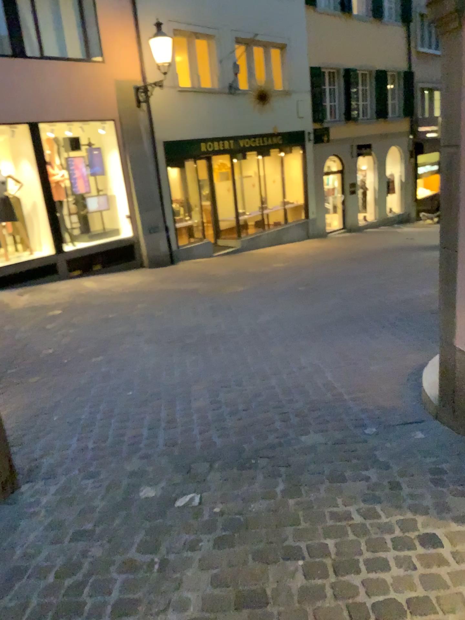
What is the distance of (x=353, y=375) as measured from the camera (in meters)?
3.86

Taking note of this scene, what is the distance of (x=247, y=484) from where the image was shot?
8.21 feet

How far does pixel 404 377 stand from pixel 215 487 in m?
1.81

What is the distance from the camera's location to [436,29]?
7.96 feet

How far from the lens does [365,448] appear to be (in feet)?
9.06

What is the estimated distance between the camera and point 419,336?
15.1 ft

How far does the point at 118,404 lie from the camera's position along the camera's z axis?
3.65 m

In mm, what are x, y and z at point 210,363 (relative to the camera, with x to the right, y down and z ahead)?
(-172, 500, 4316)

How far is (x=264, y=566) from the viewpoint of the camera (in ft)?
6.31

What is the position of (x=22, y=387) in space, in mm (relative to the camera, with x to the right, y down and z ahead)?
(-1682, 677, 4164)

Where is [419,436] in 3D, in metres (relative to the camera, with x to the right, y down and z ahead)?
(1.03, 0.73, 2.86)

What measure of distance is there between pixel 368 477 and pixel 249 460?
62 centimetres

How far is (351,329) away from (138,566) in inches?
134

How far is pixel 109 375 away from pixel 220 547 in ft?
7.93

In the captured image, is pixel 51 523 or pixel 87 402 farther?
pixel 87 402

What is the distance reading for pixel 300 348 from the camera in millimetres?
4520

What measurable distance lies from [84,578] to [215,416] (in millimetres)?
1486

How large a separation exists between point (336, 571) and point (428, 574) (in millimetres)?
312

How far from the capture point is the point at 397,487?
2.35m
